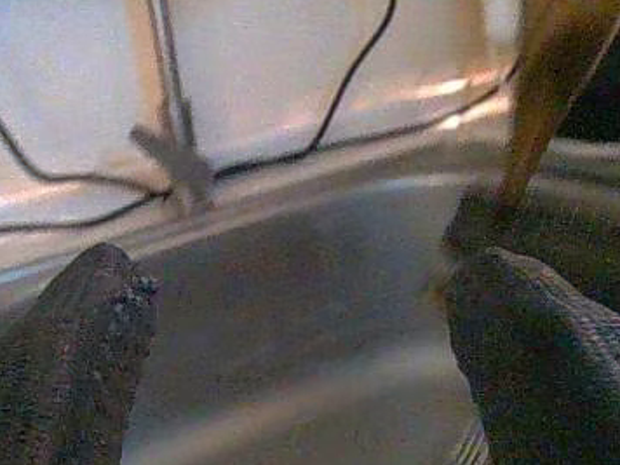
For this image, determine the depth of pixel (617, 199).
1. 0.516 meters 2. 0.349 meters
1
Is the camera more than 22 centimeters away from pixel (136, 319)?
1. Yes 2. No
2
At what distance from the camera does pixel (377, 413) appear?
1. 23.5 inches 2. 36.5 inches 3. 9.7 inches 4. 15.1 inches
1
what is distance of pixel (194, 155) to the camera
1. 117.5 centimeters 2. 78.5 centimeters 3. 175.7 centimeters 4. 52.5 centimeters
4
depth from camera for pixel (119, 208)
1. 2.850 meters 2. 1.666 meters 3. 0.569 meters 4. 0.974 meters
3
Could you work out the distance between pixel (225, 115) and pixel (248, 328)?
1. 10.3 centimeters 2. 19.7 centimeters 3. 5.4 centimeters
2
